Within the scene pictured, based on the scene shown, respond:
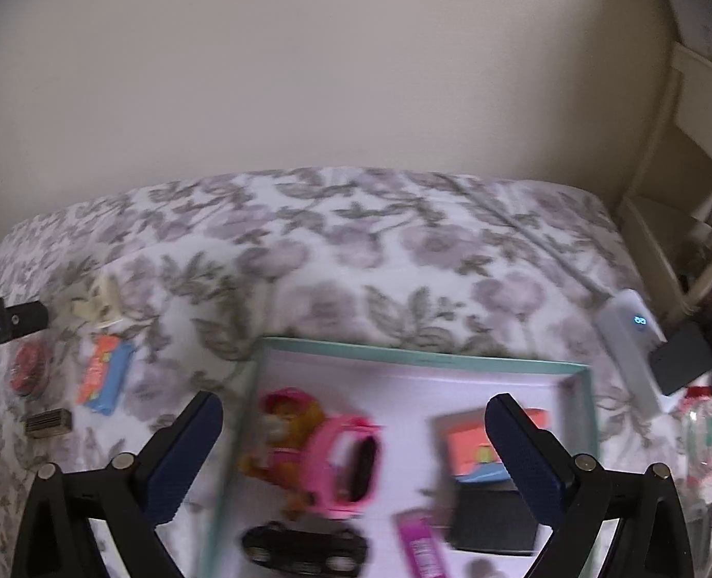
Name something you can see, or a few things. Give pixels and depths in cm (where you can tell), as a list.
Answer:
- blue light [640,321]
- black square [493,521]: 12.5 cm
- purple tube [425,561]: 12.6 cm
- black plug [680,357]
- green-rimmed white box [394,355]: 19.6 cm
- pink watch [346,459]: 17.6 cm

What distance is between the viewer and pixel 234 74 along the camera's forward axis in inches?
11.78

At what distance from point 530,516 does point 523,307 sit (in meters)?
0.167

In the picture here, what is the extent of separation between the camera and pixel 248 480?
0.169 m

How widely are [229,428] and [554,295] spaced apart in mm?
287

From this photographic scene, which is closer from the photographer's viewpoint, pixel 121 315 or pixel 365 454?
pixel 365 454

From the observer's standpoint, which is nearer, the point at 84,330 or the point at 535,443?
the point at 535,443

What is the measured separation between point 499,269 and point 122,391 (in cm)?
35.0

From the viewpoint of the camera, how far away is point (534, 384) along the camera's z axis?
0.196 metres

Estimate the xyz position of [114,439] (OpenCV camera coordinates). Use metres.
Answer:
(-0.197, 0.120, 0.181)

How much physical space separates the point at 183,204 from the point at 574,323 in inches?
17.69

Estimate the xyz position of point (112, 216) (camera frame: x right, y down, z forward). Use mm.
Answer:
(-364, -114, 364)

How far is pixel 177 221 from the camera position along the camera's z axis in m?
0.333

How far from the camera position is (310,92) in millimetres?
318

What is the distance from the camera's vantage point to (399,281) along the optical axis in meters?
0.262

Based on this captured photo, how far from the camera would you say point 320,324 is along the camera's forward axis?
0.790 feet

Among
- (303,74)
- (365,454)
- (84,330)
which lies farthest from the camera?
(303,74)

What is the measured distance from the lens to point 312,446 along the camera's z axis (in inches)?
5.63
